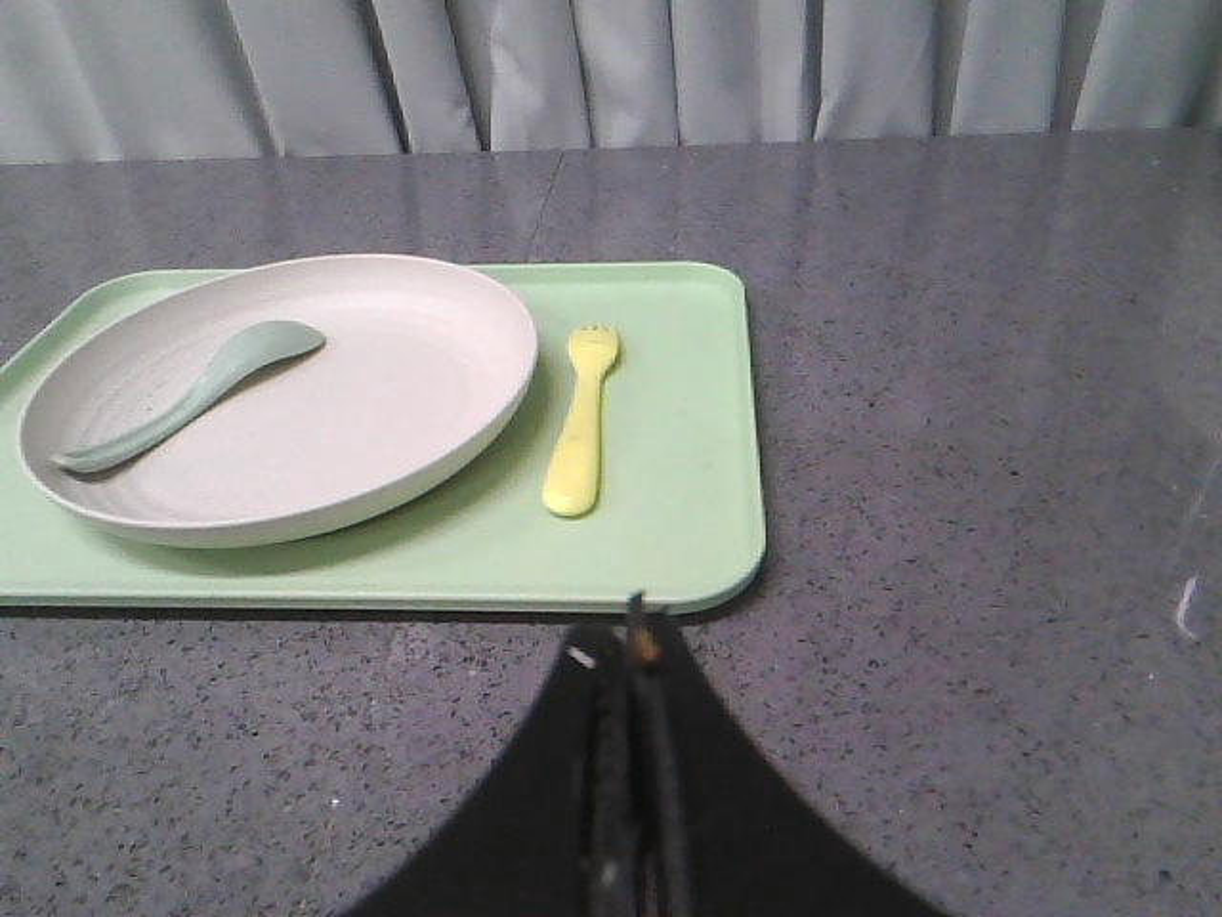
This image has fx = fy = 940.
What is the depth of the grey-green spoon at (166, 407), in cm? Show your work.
Real size ≈ 13.5 cm
Edge pixels: (64, 469), (304, 325)
Size in pixels = √((304 - 64)² + (469 - 325)²) = 280 px
Distance from the camera = focal length · real size / size in pixels = 940 · 13.5 / 280 = 45.3 cm
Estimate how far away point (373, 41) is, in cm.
72.1
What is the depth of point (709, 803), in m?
0.074
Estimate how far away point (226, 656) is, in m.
0.332
